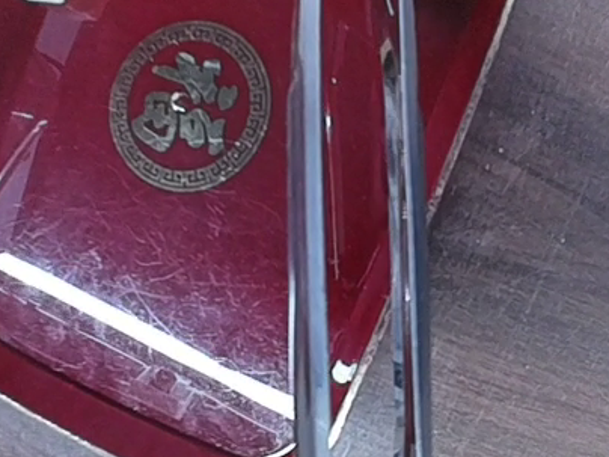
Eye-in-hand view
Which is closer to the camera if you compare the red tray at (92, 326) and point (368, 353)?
The closer one is point (368, 353).
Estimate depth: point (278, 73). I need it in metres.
I'd estimate 0.154 m.
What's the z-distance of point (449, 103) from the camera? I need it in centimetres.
14.1 cm, roughly.
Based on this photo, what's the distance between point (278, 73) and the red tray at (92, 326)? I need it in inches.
Just about 4.2 in.
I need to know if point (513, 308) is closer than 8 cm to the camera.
No
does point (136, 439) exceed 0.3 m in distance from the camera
No
